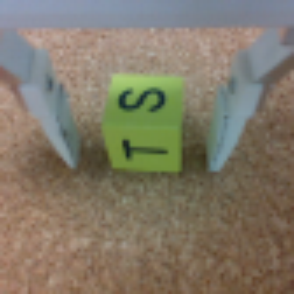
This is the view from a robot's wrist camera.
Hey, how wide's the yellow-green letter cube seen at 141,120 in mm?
Approximately 34 mm.
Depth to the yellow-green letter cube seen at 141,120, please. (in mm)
Approximately 163 mm.
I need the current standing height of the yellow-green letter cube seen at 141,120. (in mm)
Approximately 34 mm.
